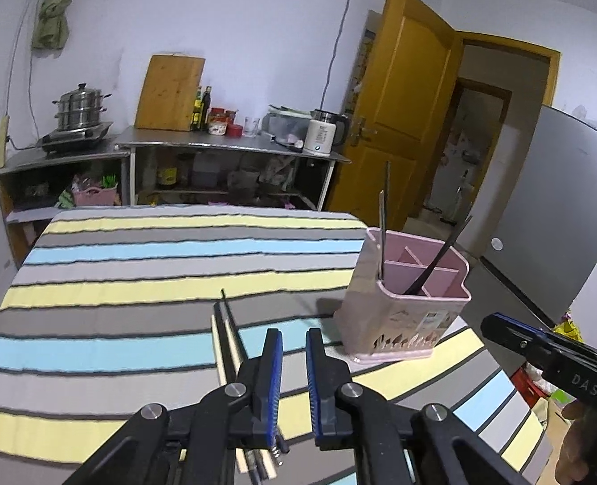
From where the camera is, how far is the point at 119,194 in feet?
3.386

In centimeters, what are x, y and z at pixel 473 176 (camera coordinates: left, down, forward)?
(-259.5, -103.3, 340.5)

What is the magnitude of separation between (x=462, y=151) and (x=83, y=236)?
422.4 centimetres

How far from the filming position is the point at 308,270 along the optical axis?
1.533ft

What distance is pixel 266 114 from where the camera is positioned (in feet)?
5.146

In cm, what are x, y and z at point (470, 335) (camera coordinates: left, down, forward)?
(-30.7, 15.8, 39.5)

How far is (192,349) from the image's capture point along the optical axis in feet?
0.901

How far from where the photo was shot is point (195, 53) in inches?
46.76

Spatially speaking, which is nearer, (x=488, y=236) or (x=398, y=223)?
(x=398, y=223)

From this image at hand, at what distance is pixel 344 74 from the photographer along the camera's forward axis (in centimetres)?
160.9

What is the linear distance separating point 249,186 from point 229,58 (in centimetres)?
80.2

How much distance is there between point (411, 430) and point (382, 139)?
69.33 inches

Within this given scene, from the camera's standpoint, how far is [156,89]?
3.851 ft

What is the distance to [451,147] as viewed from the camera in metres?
3.188

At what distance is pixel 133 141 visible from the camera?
3.108 ft

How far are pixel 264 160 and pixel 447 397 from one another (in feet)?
5.131

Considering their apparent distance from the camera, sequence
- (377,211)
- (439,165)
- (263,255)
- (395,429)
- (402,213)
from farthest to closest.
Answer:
(439,165) > (402,213) > (377,211) > (263,255) > (395,429)

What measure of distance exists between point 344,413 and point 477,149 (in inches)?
167.57

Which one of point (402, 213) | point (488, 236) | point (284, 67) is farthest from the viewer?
point (488, 236)

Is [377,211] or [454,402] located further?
[377,211]

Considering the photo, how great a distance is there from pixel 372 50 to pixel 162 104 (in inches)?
47.56

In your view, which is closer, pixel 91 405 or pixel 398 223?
pixel 91 405

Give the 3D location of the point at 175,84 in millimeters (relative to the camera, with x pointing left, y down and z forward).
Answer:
(655, -868, 1199)
